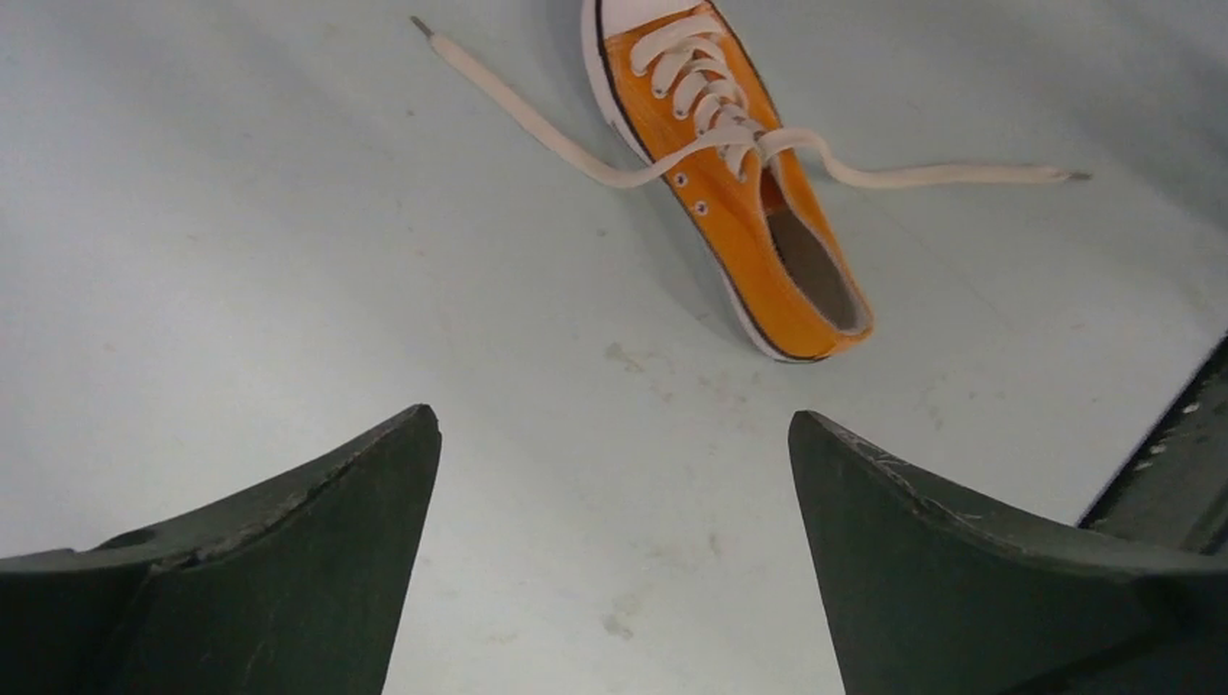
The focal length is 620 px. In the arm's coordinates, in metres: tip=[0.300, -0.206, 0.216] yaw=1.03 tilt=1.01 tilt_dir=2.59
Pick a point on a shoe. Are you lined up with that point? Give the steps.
Shoe: pixel (684, 102)
Spot straight below the gripper: (607, 426)
Offset right in the picture: about 0.040 m
Offset up in the picture: about 0.167 m
Picture right, in the arm's axes = (cos(yaw), sin(yaw)) = (cos(1.03), sin(1.03)) = (0.515, 0.857)
Picture up, in the arm's axes = (-sin(yaw), cos(yaw)) = (-0.857, 0.515)
Move = offset right * picture right + offset up * picture up = 0.040 * (0.515, 0.857) + 0.167 * (-0.857, 0.515) = (-0.123, 0.120) m
New position = tip + move = (0.300, -0.206) + (-0.123, 0.120) = (0.177, -0.086) m
Length of the move = sqrt((-0.123)^2 + 0.120^2) = 0.172 m
Lined up (within 0.02 m)? 0.172 >= 0.02, so no
